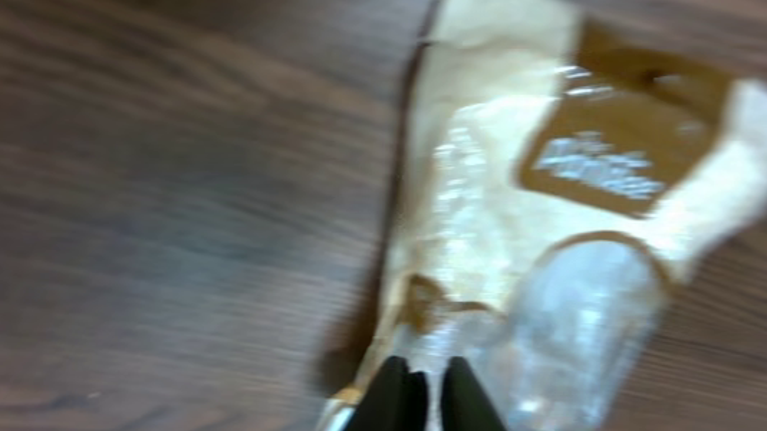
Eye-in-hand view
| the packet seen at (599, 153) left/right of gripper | right |
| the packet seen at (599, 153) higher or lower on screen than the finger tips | higher |
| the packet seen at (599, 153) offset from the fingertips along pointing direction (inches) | 3.4 |
